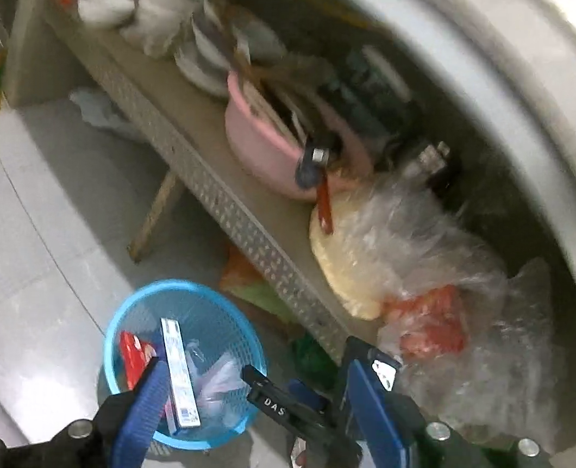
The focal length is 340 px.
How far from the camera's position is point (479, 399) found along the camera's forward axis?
1.126 feet

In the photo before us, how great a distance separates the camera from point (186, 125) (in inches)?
18.78

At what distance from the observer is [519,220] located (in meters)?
0.591

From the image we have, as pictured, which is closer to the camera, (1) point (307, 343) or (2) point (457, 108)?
(2) point (457, 108)

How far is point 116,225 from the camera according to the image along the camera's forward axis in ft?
2.316

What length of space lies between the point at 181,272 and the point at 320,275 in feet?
1.348

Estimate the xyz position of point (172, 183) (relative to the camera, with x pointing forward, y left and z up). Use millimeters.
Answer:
(537, 192, 88)

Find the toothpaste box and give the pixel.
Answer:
(179,373)

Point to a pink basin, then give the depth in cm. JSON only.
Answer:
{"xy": [265, 150], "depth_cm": 43.6}

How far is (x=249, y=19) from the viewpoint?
550 millimetres

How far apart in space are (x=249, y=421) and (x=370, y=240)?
308 mm

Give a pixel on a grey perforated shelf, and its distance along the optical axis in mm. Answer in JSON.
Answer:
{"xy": [200, 161], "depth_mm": 454}

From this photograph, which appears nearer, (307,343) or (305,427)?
(305,427)

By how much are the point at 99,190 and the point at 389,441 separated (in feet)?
2.727

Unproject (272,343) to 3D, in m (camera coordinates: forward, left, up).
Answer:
(0.774, 0.035, -0.261)

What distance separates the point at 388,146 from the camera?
2.180ft

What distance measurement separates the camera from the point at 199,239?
0.830 meters

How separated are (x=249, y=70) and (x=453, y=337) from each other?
0.481m

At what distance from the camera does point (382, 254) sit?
1.367 feet

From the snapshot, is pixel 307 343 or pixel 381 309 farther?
pixel 307 343
